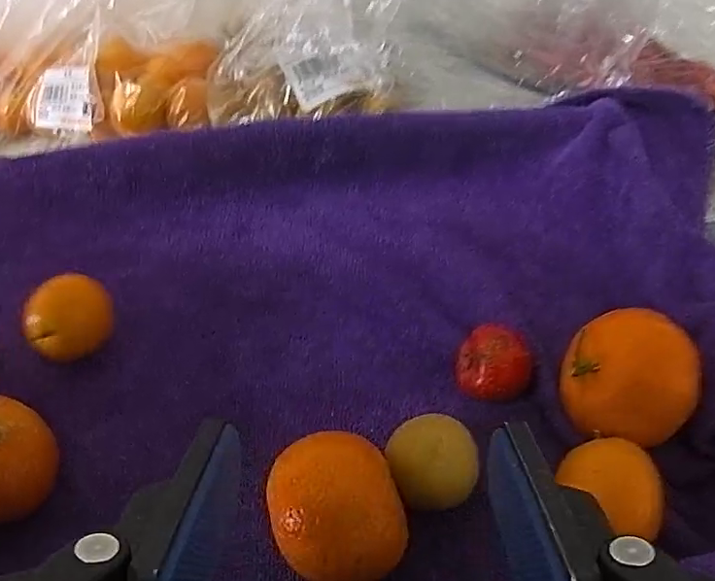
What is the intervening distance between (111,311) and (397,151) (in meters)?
0.14

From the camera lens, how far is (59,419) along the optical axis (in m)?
0.19

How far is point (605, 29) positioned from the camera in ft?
0.84

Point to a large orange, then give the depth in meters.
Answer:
[337,509], 0.132 meters

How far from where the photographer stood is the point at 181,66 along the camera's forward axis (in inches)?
12.34

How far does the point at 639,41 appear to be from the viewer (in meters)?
0.26

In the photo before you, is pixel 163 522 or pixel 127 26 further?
pixel 127 26

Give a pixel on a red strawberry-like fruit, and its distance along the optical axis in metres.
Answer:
(493,363), 0.177 metres

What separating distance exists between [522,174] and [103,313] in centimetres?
18.0

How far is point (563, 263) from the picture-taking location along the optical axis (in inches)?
8.70

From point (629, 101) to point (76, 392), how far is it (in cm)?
26.7

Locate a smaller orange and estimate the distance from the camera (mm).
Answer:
[610, 485], 137 mm

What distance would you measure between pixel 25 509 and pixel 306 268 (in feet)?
0.45

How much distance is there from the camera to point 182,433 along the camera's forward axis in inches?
7.25

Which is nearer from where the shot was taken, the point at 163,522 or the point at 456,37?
the point at 163,522

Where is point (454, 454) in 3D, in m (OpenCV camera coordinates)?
(0.025, 0.043, 0.153)

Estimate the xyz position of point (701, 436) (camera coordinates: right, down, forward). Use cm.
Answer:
(10.2, 4.4, 15.3)

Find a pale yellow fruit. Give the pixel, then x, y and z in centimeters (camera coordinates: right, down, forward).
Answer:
[430, 461], at (1.9, 4.5, 15.2)

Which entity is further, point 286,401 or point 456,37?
point 456,37

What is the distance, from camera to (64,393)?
19.5cm

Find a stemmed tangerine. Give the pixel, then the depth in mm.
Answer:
(629, 376), 151 mm

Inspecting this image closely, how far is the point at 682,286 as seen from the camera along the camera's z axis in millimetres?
181
